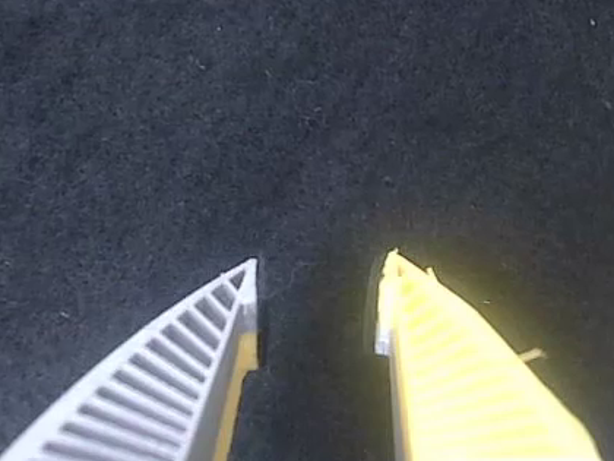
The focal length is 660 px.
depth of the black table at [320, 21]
I'd say 16.4 cm.
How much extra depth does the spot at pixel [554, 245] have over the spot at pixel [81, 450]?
7.8 cm.
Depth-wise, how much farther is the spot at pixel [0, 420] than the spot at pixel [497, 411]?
The gap is 6.1 cm.
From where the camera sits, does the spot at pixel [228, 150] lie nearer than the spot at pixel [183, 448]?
nope
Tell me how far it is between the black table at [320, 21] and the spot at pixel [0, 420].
roughly 11.8 cm
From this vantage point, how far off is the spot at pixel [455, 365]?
Close to 10.2 cm.
